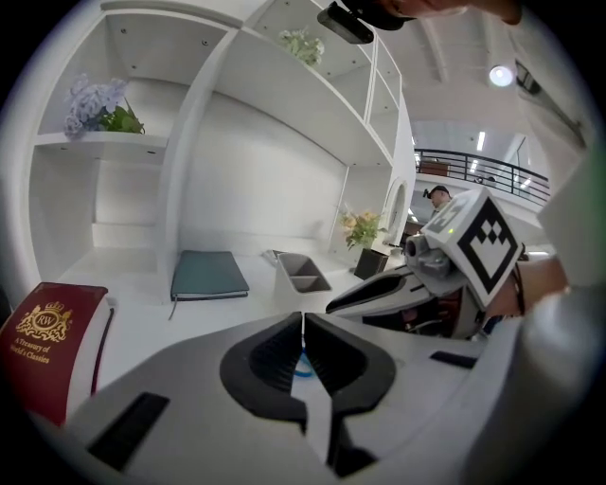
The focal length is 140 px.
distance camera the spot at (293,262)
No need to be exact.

35 centimetres

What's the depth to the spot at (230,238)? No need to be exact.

45 centimetres

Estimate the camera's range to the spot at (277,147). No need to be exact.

46 centimetres

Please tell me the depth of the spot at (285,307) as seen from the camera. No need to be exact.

27 centimetres

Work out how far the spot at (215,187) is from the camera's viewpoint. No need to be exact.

38 centimetres

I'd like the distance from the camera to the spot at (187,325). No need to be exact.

17 centimetres

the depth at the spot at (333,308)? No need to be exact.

16 centimetres

